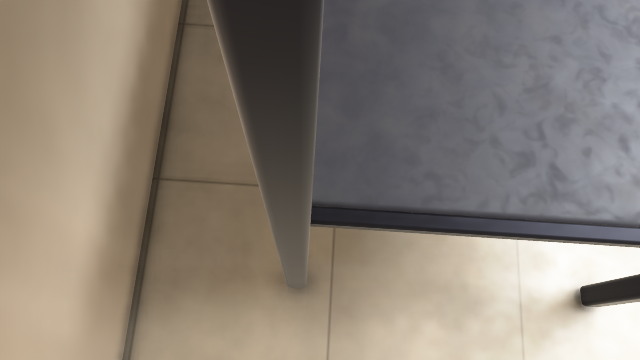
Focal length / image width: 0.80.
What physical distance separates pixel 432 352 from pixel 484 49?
0.501 m

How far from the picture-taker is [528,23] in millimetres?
612

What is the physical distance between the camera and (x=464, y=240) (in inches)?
35.74

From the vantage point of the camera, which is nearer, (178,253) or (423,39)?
(423,39)

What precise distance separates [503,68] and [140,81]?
0.553 m

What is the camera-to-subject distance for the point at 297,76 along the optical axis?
0.182 metres

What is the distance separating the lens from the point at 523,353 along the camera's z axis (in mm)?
853

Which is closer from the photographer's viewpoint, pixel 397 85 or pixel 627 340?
pixel 397 85

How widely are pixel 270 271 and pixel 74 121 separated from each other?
40.6cm

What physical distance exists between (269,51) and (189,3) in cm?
95.6

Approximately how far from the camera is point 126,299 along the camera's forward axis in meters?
0.832

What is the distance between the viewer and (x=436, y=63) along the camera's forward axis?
592 millimetres

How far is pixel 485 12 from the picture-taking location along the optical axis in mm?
615

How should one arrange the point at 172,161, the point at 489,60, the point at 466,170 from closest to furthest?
the point at 466,170 < the point at 489,60 < the point at 172,161

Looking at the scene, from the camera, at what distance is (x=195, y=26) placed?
1022mm

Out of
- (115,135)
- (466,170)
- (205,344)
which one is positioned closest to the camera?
(466,170)

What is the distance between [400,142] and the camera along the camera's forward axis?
0.561m

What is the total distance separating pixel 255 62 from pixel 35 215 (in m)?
0.465

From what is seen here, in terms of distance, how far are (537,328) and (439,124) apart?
1.603 feet

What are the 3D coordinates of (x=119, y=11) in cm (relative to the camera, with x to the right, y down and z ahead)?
(-28.2, -23.7, 72.7)

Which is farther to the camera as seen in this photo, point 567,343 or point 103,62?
point 567,343

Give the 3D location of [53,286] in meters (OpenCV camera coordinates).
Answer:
(-0.304, 0.121, 0.589)

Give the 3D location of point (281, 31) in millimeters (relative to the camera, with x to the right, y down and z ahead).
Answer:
(-12, -45, 156)
